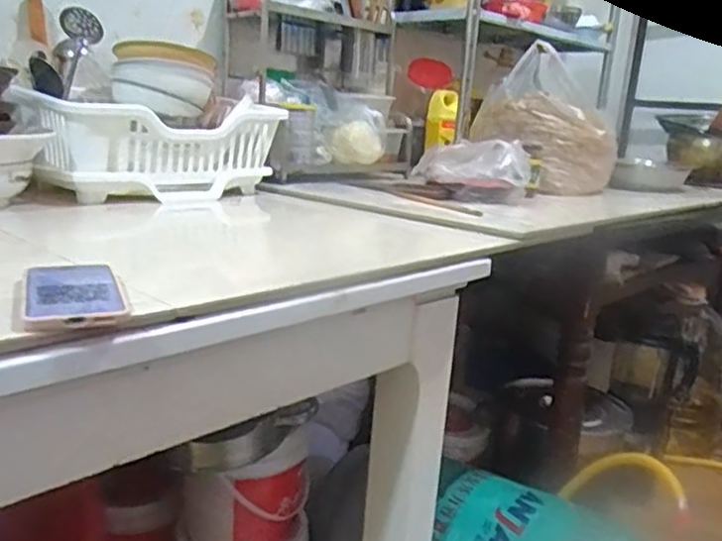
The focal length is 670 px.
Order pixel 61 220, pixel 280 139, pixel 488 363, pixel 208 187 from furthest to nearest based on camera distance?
pixel 488 363 > pixel 280 139 > pixel 208 187 > pixel 61 220

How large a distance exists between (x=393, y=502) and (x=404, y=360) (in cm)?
24.4

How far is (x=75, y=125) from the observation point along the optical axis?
3.314 ft

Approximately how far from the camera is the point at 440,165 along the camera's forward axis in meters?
1.293

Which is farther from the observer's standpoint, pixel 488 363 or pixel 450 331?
pixel 488 363

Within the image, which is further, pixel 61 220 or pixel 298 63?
pixel 298 63

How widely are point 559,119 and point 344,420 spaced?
32.05 inches

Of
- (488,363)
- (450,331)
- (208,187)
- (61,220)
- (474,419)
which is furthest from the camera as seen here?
(488,363)

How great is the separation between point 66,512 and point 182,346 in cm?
71.8

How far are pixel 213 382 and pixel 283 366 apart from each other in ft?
0.296

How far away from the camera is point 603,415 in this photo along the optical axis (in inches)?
60.72

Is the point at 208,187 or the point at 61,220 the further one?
the point at 208,187

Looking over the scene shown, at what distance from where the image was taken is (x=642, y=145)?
2.546 metres

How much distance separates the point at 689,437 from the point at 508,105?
122.0 centimetres

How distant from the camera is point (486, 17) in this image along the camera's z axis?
1.639 meters

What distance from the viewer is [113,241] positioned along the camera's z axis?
1.093 meters

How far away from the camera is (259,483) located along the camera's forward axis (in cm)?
107.8

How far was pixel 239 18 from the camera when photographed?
1.371 metres

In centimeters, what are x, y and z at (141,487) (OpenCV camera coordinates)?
(-38.1, 37.7, 116.4)

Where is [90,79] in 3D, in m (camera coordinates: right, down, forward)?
(-0.470, -0.332, 1.167)

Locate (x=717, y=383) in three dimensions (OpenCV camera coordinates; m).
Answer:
(1.073, 0.342, 2.021)

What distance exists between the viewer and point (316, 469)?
1255 mm

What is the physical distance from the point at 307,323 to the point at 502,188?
64.4 cm
